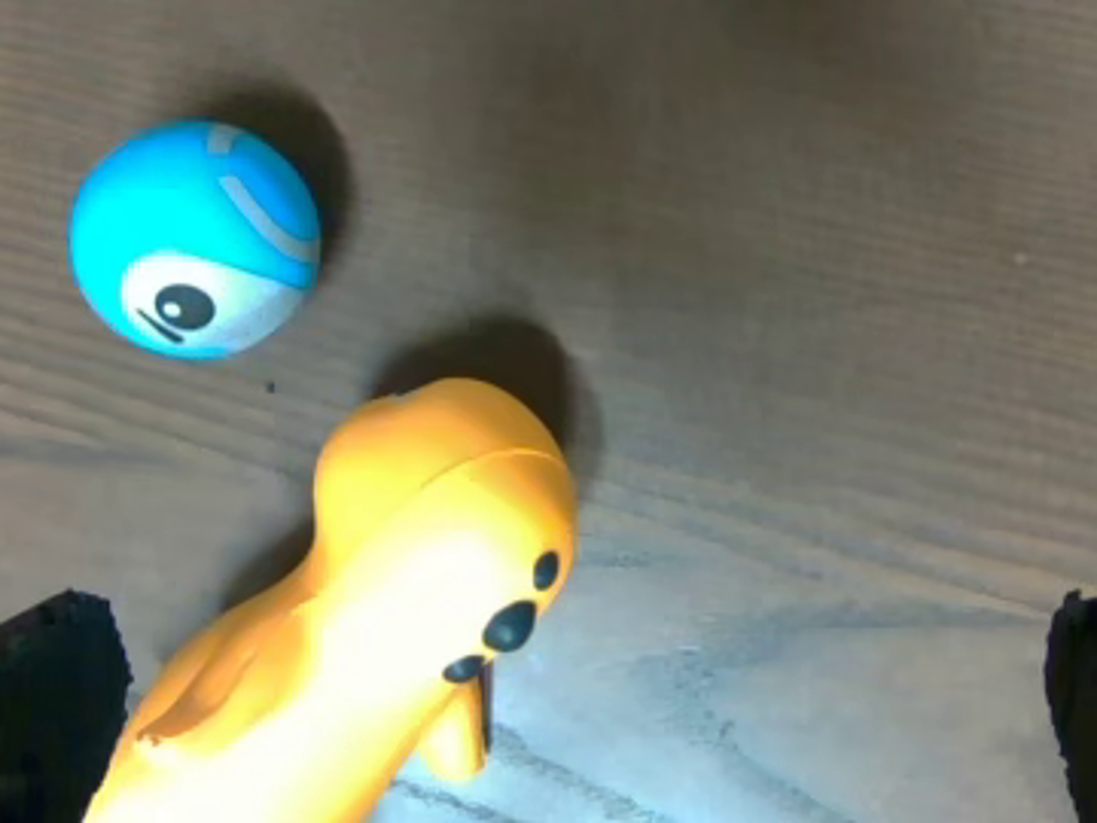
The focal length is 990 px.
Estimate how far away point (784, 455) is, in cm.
27.7
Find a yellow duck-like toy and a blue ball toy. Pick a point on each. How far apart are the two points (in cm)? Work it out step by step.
Yellow duck-like toy: pixel (318, 690), depth: about 21.1 cm
Blue ball toy: pixel (196, 233), depth: about 22.3 cm
Offset in the image plane: about 10.3 cm
Depth offset = 22.3 - 21.1 = 1.2 cm
Total distance = sqrt(offset in the image plane^2 + depth offset^2) = sqrt(10.3^2 + 1.2^2) = 10.4 cm
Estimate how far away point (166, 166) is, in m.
0.227
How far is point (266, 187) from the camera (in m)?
0.237
